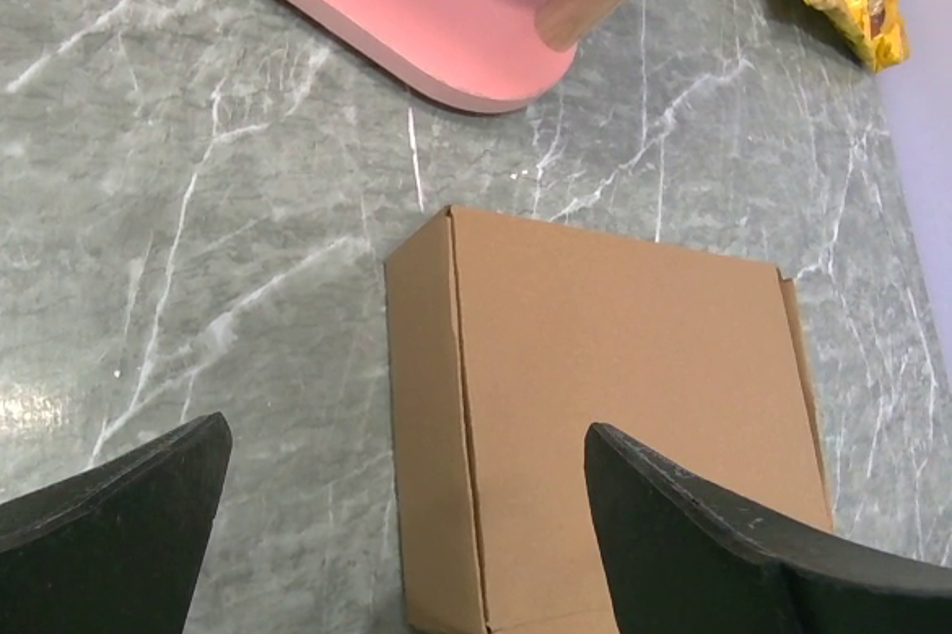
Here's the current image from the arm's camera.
**Please report the left/right offset of the cardboard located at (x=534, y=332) from the gripper. Report lengths in cm. Number only. Use signs: + is left.**
-5

**I need the approach-axis distance from the fingertips to the cardboard. Report lengths in cm. Number only.**
11

